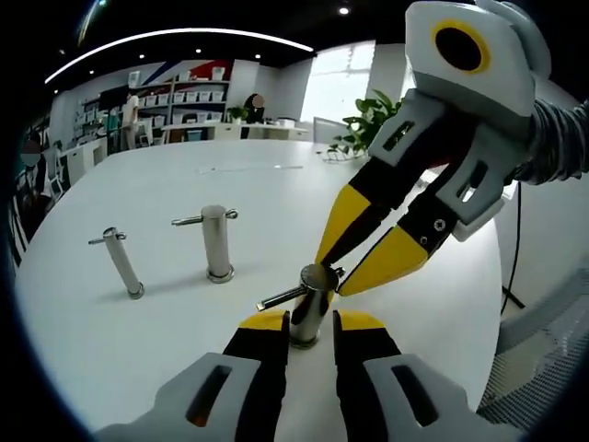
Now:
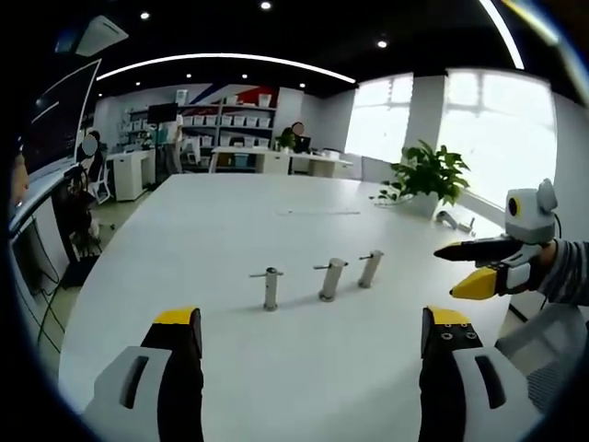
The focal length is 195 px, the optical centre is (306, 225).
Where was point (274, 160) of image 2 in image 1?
[225, 132]
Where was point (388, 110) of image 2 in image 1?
[347, 76]
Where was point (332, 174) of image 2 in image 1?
[287, 142]
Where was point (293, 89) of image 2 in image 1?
[248, 61]
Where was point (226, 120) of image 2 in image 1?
[179, 97]
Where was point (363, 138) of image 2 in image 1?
[319, 105]
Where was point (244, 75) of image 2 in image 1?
[197, 50]
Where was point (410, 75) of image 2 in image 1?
[372, 42]
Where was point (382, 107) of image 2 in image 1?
[340, 74]
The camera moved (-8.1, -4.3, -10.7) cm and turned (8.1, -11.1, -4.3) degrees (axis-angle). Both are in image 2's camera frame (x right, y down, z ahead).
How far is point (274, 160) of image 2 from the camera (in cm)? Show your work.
Same point in image 1: (225, 132)
Lens distortion: too large to triangulate
Estimated depth ~ 282.5 cm
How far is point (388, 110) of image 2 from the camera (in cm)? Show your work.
Same point in image 1: (347, 76)
Lens distortion: too large to triangulate
Estimated depth ~ 297.1 cm
